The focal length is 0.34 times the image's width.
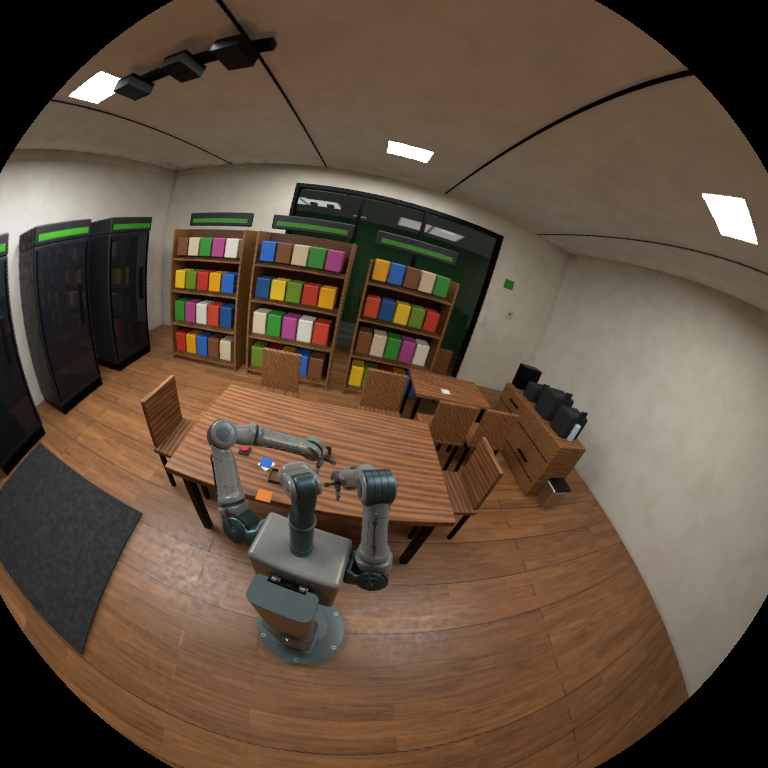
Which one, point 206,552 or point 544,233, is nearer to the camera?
point 206,552

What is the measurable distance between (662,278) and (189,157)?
7.292 metres

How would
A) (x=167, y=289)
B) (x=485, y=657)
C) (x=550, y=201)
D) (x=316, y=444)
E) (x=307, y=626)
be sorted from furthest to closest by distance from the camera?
(x=167, y=289), (x=550, y=201), (x=485, y=657), (x=316, y=444), (x=307, y=626)

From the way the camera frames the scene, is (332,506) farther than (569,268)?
No

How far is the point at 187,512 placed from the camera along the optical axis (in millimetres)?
1500

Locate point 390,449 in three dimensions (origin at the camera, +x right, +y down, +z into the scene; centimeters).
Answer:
(4.5, 45.0, 177.5)

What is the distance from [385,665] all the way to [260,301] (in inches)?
149.39

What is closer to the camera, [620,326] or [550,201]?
[550,201]

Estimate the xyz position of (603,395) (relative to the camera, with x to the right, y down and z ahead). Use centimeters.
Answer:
(331.5, 17.4, 302.1)

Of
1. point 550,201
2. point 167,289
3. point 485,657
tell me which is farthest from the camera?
point 167,289

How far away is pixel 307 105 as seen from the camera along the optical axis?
133.7 centimetres

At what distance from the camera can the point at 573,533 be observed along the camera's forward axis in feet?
6.987

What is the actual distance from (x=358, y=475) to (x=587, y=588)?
284.3 cm

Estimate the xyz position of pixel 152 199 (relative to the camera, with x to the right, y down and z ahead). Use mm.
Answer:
(-4173, -3326, 2576)

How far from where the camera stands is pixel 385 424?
2022 mm

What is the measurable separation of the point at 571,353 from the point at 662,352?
6.098ft

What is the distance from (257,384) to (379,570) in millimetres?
3282

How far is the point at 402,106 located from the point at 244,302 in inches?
119.88

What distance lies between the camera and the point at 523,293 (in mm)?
4343

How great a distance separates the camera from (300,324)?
3232mm

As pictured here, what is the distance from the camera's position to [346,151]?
8.130ft

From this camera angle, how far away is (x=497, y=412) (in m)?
2.362

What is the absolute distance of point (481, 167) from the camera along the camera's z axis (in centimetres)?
207.5
